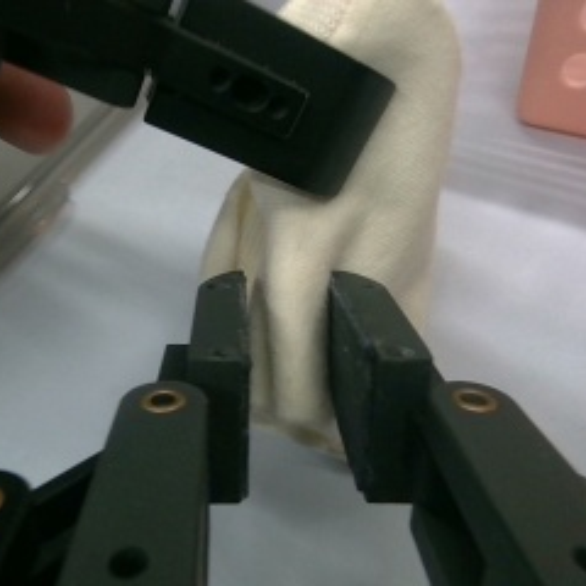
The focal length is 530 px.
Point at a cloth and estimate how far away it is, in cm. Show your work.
Position in the image: (286, 238)
Edge pixels: (226, 203), (432, 232)
Size in pixels = sqrt((432 - 226)**2 + (232 - 203)**2) = 208 px
Real size ~ 3.8 cm
Depth = focal length * real size / size in pixels = 530 * 3.8 / 208 = 9.7 cm
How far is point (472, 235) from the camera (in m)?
0.141
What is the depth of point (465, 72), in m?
0.179
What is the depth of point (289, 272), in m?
0.092
